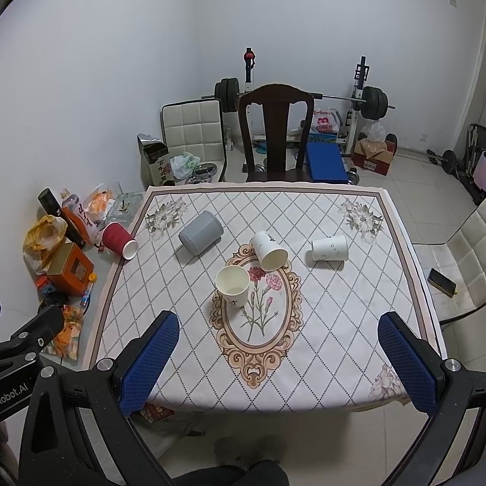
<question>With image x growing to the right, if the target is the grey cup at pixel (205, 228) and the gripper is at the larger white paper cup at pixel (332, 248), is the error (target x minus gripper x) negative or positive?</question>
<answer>negative</answer>
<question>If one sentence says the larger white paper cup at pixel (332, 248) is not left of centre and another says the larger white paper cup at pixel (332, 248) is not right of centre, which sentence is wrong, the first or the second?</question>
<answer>the second</answer>
